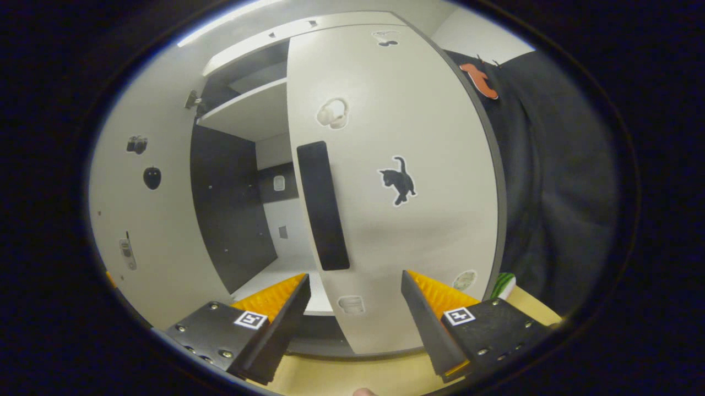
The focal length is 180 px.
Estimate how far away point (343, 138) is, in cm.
19.2
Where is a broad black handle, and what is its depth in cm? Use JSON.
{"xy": [322, 205], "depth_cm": 16.8}
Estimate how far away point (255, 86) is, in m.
0.349
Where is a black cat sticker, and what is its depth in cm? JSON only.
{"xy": [400, 185], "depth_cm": 19.3}
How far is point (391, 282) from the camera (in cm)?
20.9
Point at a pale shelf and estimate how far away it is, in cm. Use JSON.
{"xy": [248, 113], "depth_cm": 29.1}
